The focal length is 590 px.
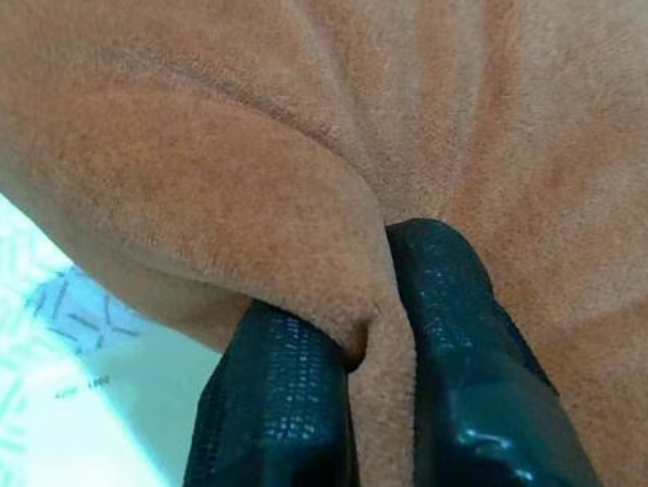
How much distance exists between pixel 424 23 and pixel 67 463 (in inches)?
14.26

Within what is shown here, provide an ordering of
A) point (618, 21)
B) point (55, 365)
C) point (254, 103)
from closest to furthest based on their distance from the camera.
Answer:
1. point (254, 103)
2. point (618, 21)
3. point (55, 365)

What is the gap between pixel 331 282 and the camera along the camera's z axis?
6.4 centimetres

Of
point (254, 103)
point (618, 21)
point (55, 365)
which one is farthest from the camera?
point (55, 365)

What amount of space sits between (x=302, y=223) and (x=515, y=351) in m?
0.03

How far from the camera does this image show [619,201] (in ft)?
0.33

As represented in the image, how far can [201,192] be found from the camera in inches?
2.86

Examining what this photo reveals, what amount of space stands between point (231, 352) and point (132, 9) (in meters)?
0.06

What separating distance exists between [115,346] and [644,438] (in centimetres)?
39.8

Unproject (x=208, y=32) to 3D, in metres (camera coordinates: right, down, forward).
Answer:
(-0.019, -0.034, 0.091)

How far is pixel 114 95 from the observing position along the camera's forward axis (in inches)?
3.29

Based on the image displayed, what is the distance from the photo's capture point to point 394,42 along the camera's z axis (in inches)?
4.11

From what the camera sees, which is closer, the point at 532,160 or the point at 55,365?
the point at 532,160

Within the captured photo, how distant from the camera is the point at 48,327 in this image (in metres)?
0.44

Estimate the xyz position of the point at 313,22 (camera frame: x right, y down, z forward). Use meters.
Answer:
(-0.002, -0.038, 0.099)

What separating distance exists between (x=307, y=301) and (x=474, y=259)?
0.02m

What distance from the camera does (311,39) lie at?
0.316 feet

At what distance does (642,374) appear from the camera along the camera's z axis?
3.41 inches

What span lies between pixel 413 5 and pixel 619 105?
0.138ft

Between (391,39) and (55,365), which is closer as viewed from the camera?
(391,39)

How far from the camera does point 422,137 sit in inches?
4.03

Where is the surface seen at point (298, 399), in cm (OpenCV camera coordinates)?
(-0.2, 1.5, 5.6)
